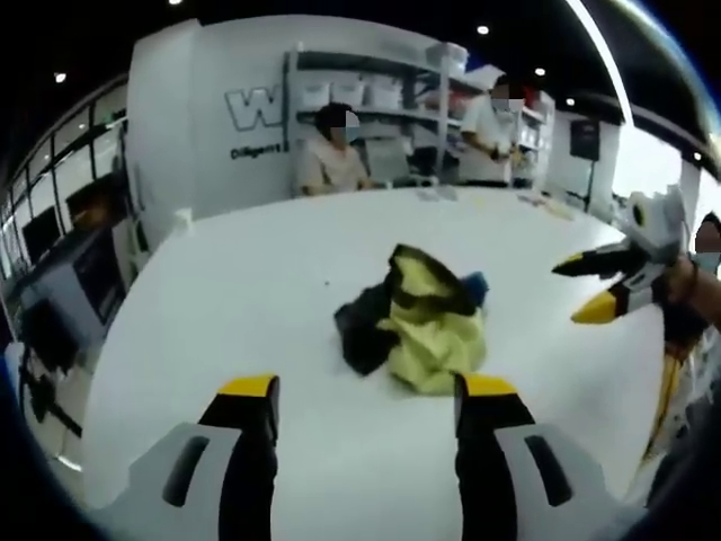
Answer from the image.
> the large white table at (x=248, y=293) vs the garment at (x=423, y=321), which is further away
The large white table
> Which object lies further away from the lens, the spot at pixel (x=394, y=124) or the spot at pixel (x=174, y=284)?
The spot at pixel (x=394, y=124)
> Looking at this photo, what's the depth of the spot at pixel (x=444, y=383) (centimeters)?
Roughly 24.2 cm
> Give the 3D distance separating the large white table at (x=248, y=293) and the garment at (x=423, y=321). I need it in centimeters.
Roughly 30.2 cm
> What is the distance between the camera and the spot at pixel (x=202, y=331) (centimeters)?
Roughly 30.4 cm
